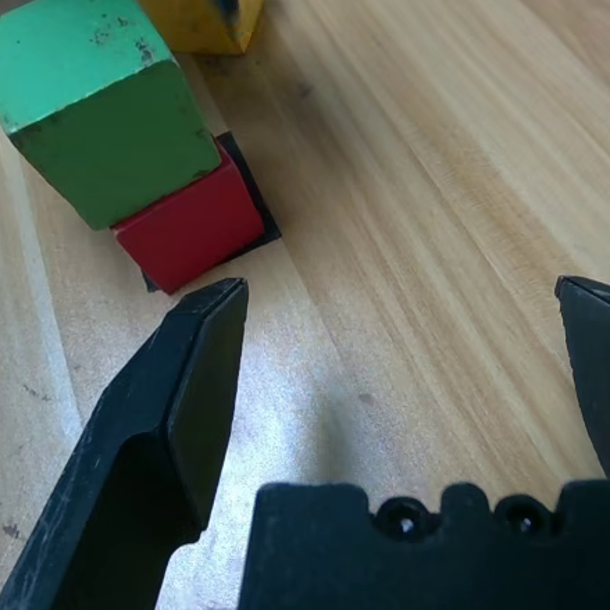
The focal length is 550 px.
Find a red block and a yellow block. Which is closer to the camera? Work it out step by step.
Red block: at (195, 227), depth ≈ 17.0 cm
Yellow block: at (207, 18), depth ≈ 22.5 cm
Compare the depths: 17.0 < 22.5
Closer: red block
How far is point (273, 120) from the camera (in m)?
0.220
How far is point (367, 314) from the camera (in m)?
0.176
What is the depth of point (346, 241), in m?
0.190
